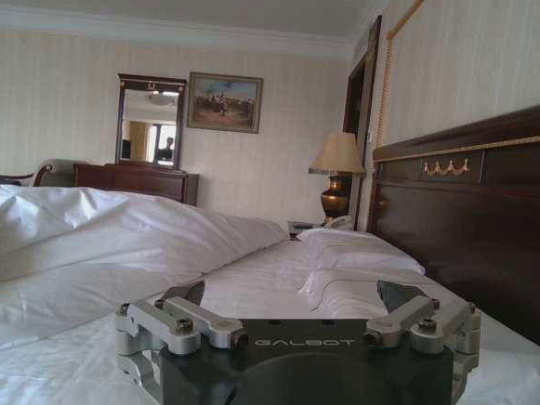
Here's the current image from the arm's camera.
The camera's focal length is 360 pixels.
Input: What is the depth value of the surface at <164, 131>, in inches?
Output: The surface at <164, 131> sits about 158.2 inches away.
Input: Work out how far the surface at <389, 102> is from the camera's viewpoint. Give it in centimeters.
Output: Approximately 232.0 centimeters.
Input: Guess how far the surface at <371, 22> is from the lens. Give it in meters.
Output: It's roughly 3.114 meters from the lens.
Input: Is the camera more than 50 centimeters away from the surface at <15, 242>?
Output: Yes.
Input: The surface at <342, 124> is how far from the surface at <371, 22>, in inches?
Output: 44.3 inches
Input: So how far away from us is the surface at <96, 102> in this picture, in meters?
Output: Around 4.048 meters.
